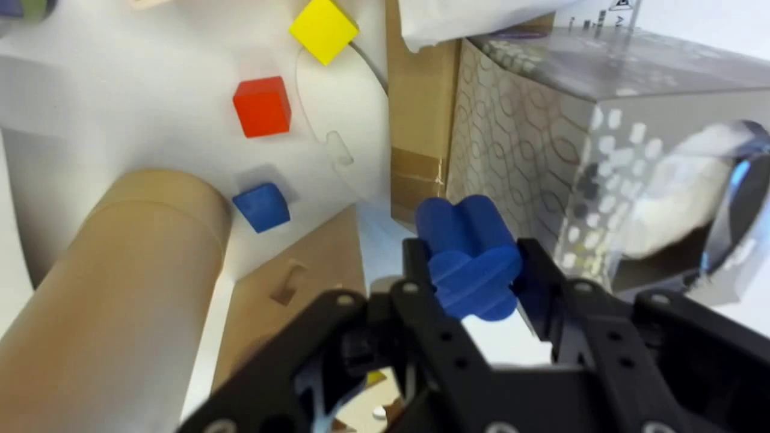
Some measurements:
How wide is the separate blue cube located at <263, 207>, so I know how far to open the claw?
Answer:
3.3 cm wide.
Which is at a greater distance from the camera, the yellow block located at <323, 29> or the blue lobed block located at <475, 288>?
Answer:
The farther one is the yellow block.
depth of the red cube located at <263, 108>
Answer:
I'd say 27.7 cm.
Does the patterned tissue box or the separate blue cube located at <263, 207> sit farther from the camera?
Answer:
The farther one is the separate blue cube.
